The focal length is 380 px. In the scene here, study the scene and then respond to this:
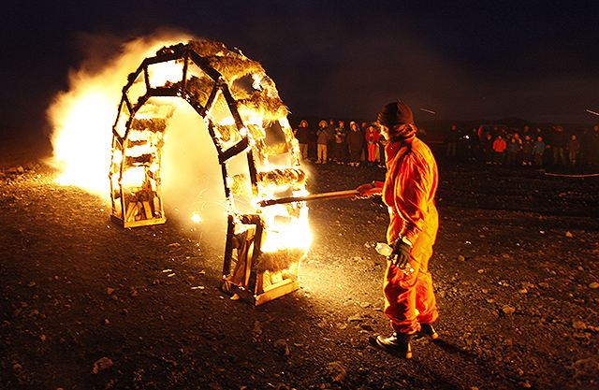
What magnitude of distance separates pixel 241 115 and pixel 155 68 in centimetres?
283

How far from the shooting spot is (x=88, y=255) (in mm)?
6555

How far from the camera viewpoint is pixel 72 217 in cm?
860

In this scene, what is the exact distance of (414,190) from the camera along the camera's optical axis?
3.77m

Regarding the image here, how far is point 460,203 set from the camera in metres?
11.5

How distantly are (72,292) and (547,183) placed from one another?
16177mm

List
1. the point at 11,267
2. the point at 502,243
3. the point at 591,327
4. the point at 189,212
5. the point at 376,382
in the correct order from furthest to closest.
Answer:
the point at 189,212, the point at 502,243, the point at 11,267, the point at 591,327, the point at 376,382

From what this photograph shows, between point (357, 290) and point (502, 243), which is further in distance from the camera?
point (502, 243)

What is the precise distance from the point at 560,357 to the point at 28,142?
32980mm

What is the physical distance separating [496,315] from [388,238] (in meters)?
2.23

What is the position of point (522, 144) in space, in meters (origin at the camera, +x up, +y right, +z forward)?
(2.84, 12.53, 21.11)

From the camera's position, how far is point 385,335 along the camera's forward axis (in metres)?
4.60

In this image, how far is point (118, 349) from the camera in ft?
13.4

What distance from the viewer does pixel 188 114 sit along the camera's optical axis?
1266 centimetres

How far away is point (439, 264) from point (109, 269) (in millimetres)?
5679

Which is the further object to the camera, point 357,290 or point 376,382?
point 357,290

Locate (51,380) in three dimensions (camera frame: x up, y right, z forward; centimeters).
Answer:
(-173, -231, 351)

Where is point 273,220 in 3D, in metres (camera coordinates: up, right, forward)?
(-0.40, -0.41, 5.99)

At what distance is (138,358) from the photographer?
3.94m

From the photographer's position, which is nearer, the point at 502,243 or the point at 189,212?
the point at 502,243

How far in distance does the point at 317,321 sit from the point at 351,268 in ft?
6.10

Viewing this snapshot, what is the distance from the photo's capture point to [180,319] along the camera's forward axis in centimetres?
480

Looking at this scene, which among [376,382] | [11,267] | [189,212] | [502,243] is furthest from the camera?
[189,212]
